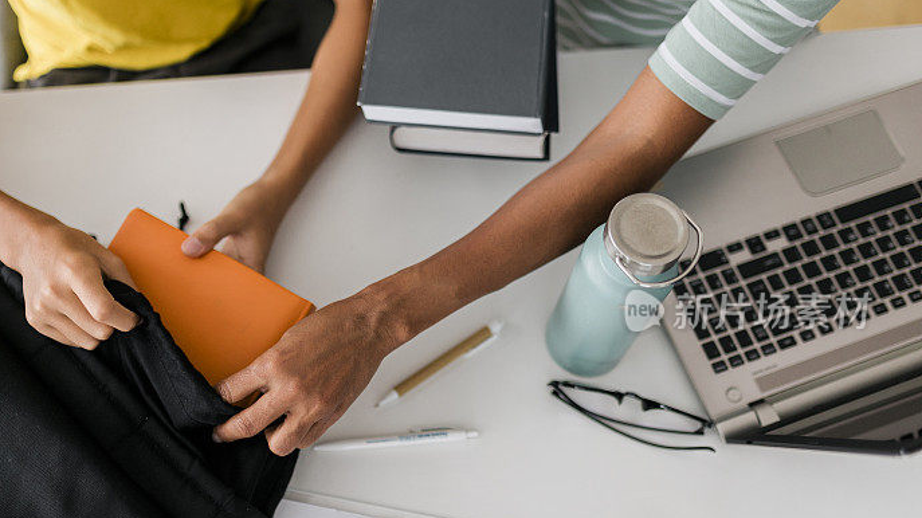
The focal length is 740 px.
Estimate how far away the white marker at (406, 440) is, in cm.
75.0
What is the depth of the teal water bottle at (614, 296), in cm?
62.9
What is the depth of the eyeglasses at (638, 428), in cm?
75.8
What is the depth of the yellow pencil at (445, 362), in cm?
77.2
